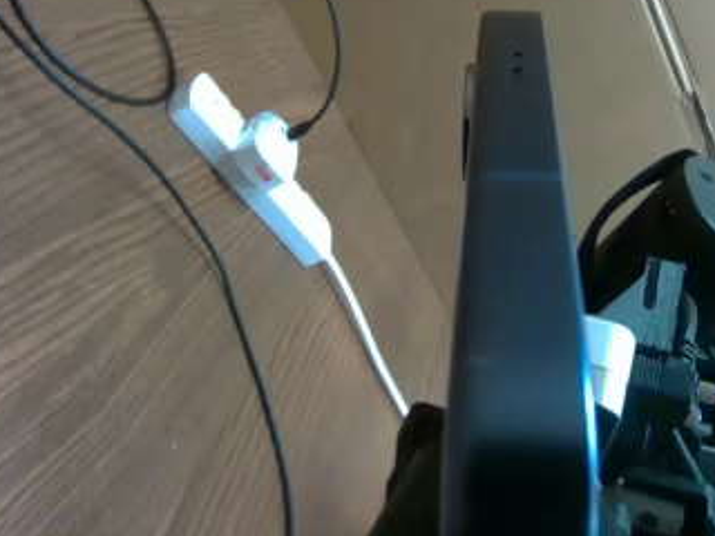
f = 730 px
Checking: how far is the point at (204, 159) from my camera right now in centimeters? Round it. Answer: approximately 63 cm
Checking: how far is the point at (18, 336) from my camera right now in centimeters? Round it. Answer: approximately 40 cm
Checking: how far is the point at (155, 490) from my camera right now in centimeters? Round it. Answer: approximately 44 cm
